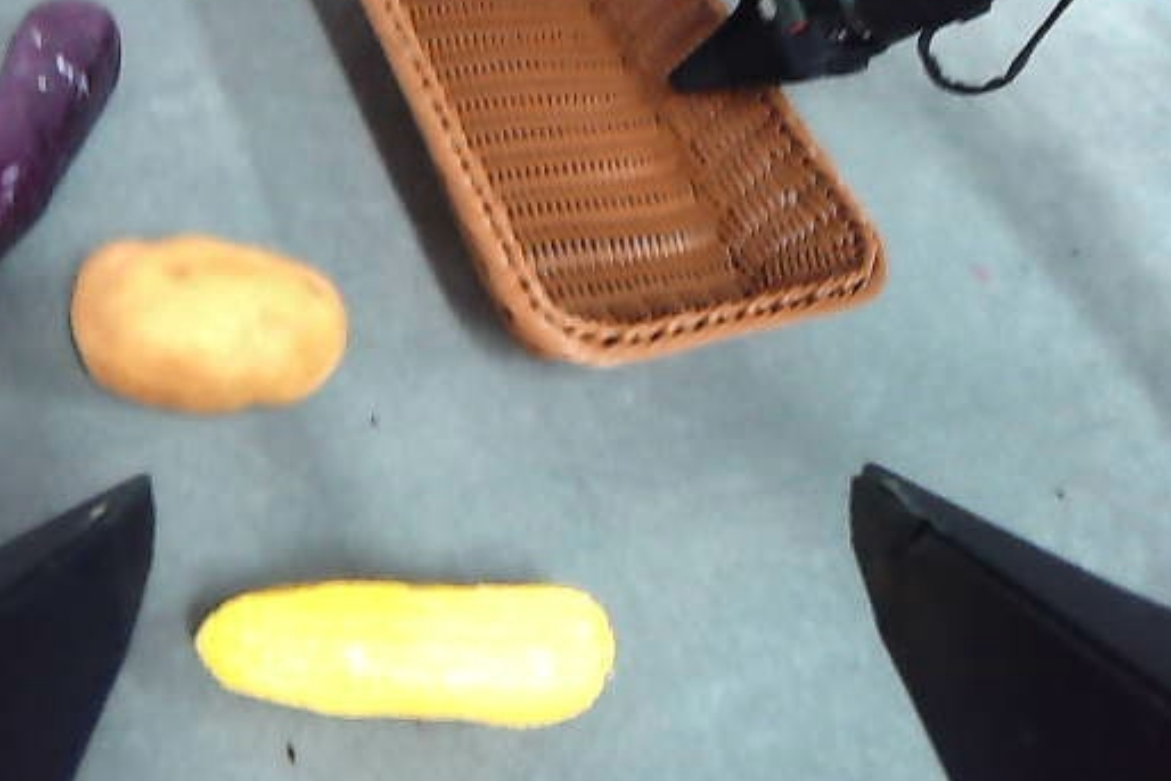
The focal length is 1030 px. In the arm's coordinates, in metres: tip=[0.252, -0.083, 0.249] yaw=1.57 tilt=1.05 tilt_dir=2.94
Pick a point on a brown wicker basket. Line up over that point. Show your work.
Brown wicker basket: pixel (707, 319)
Where the gripper would land: below the image
Offset right in the image ≈ 0.142 m
Offset up in the image ≈ 0.182 m
Image right, in the arm's axes = (cos(yaw), sin(yaw)) = (cos(1.57), sin(1.57)) = (0.001, 1.000)
Image up, in the arm's axes = (-sin(yaw), cos(yaw)) = (-1.000, 0.001)
Move = offset right × image right + offset up × image up = 0.142 × (0.001, 1.000) + 0.182 × (-1.000, 0.001) = (-0.182, 0.142) m
New position = tip + move = (0.252, -0.083) + (-0.182, 0.142) = (0.070, 0.059) m
Distance to move = √((-0.182)² + 0.142²) = 0.231 m
Lined up to begin with (within 0.02 m)? 0.231 ≥ 0.02, so no
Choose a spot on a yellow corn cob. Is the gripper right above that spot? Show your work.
Yellow corn cob: pixel (404, 652)
Where the gripper would land: below the image
Offset right in the image ≈ 0.033 m
Offset up in the image ≈ 0.049 m
Image right, in the arm's axes = (cos(yaw), sin(yaw)) = (cos(1.57), sin(1.57)) = (0.001, 1.000)
Image up, in the arm's axes = (-sin(yaw), cos(yaw)) = (-1.000, 0.001)
Move = offset right × image right + offset up × image up = 0.033 × (0.001, 1.000) + 0.049 × (-1.000, 0.001) = (-0.049, 0.033) m
New position = tip + move = (0.252, -0.083) + (-0.049, 0.033) = (0.203, -0.050) m
Distance to move = √((-0.049)² + 0.033²) = 0.059 m
Lined up (within 0.02 m)? 0.059 ≥ 0.02, so no
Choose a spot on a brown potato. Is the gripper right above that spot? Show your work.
Brown potato: pixel (210, 324)
Where the gripper would land: below the image
Offset right in the image ≈ -0.043 m
Offset up in the image ≈ 0.142 m
Image right, in the arm's axes = (cos(yaw), sin(yaw)) = (cos(1.57), sin(1.57)) = (0.001, 1.000)
Image up, in the arm's axes = (-sin(yaw), cos(yaw)) = (-1.000, 0.001)
Move = offset right × image right + offset up × image up = -0.043 × (0.001, 1.000) + 0.142 × (-1.000, 0.001) = (-0.142, -0.043) m
New position = tip + move = (0.252, -0.083) + (-0.142, -0.043) = (0.110, -0.126) m
Distance to move = √((-0.142)² + (-0.043)²) = 0.148 m
Lined up (within 0.02 m)? 0.148 ≥ 0.02, so no
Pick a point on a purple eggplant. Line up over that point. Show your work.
Purple eggplant: pixel (14, 158)
Where the gripper would land: below the image
Offset right in the image ≈ -0.120 m
Offset up in the image ≈ 0.207 m
Image right, in the arm's axes = (cos(yaw), sin(yaw)) = (cos(1.57), sin(1.57)) = (0.001, 1.000)
Image up, in the arm's axes = (-sin(yaw), cos(yaw)) = (-1.000, 0.001)
Move = offset right × image right + offset up × image up = -0.120 × (0.001, 1.000) + 0.207 × (-1.000, 0.001) = (-0.207, -0.120) m
New position = tip + move = (0.252, -0.083) + (-0.207, -0.120) = (0.045, -0.203) m
Distance to move = √((-0.207)² + (-0.120)²) = 0.239 m
Lined up to begin with (within 0.02 m)? 0.239 ≥ 0.02, so no
